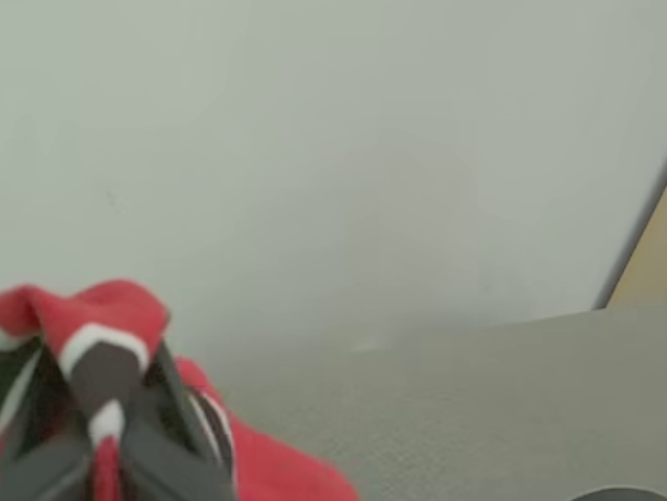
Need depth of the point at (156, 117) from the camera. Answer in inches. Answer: 30 inches.
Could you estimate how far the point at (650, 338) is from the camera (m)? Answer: 1.08 meters.
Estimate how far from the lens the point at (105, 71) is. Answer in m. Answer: 0.69 meters.
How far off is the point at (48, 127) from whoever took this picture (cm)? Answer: 66 centimeters.
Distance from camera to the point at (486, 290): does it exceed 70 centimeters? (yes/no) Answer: Yes.
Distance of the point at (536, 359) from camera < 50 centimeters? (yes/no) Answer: No.
